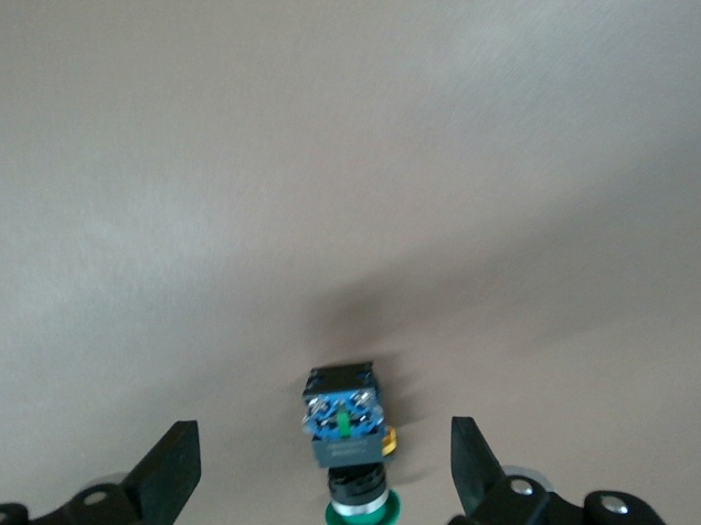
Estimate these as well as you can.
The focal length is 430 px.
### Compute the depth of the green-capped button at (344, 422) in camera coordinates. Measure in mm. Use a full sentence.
The z-distance from the camera to the green-capped button at (344, 422) is 195 millimeters.

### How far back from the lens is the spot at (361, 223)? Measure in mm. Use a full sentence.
The estimated depth of the spot at (361, 223) from the camera is 202 millimeters.

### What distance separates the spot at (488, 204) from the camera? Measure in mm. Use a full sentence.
The spot at (488, 204) has a depth from the camera of 198 millimeters.

